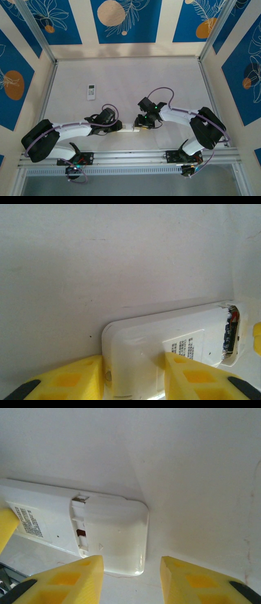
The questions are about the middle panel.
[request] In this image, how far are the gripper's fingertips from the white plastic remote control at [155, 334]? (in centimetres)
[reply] 2 cm.
